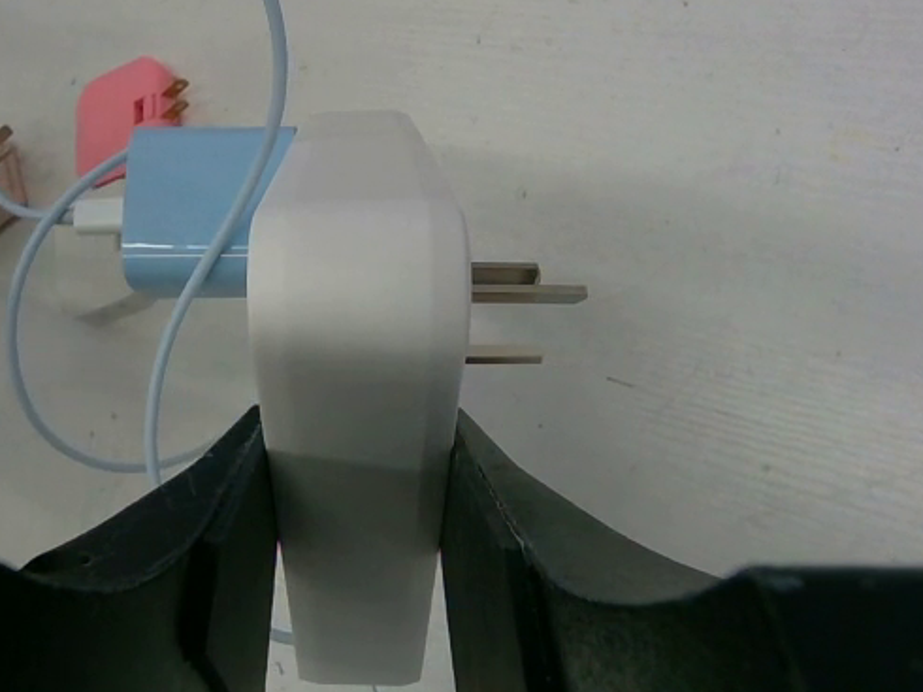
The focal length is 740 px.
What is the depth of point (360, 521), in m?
0.123
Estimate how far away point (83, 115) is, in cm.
38.8
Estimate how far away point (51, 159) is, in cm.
41.6
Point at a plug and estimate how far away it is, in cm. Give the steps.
Location: (132, 97)
Edges: (76, 133), (181, 77)
Size in pixels = sqrt((181 - 76)**2 + (133 - 77)**2) = 119 px
Real size ~ 6.4 cm
Depth = focal length * real size / size in pixels = 740 * 6.4 / 119 = 39.8 cm
